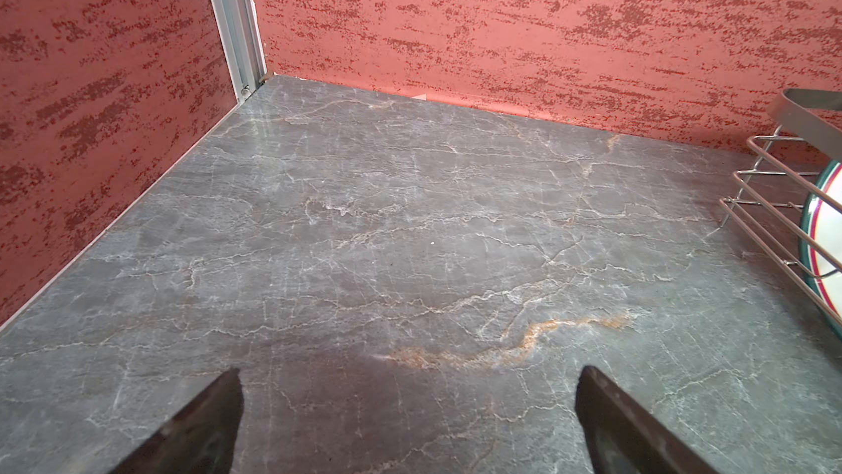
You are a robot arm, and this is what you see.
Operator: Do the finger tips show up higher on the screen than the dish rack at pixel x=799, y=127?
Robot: no
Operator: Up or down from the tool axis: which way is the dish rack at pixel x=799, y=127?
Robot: up
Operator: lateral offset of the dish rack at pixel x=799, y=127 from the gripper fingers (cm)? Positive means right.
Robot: +25.9
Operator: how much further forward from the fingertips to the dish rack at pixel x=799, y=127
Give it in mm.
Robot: 151
